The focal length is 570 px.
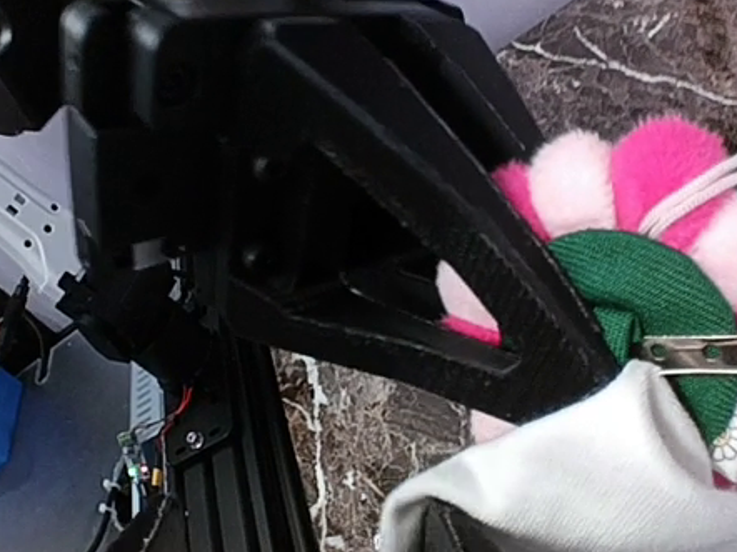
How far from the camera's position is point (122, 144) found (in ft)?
0.300

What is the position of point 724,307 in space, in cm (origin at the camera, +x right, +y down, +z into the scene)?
(4.8, 0.5, 6.7)

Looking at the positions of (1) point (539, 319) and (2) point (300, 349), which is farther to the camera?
(2) point (300, 349)

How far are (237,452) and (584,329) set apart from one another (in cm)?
36.7

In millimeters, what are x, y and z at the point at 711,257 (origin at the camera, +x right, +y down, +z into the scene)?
(46, -2, 67)

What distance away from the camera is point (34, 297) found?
63.2 centimetres

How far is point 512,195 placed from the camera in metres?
0.086

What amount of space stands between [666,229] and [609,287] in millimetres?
12

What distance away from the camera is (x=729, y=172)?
0.219ft

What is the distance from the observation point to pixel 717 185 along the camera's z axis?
0.067 meters

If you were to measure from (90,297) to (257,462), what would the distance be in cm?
16.8

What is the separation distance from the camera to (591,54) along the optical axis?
48.1 centimetres

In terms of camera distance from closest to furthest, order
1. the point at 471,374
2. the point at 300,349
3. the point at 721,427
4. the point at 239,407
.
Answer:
the point at 721,427
the point at 471,374
the point at 300,349
the point at 239,407

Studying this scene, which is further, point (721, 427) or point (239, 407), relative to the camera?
point (239, 407)

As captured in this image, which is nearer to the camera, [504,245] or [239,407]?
[504,245]

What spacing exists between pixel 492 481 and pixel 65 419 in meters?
0.580

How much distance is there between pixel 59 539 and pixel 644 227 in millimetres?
531

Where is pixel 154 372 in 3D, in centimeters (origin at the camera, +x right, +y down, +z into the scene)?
(-17.3, 8.1, 43.9)

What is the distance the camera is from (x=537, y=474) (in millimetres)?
80

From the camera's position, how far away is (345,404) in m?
0.384

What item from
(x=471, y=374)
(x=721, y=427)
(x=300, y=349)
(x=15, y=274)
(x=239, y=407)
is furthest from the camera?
(x=15, y=274)

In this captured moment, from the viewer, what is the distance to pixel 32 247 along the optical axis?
0.352 m

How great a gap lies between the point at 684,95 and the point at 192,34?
1.406 feet
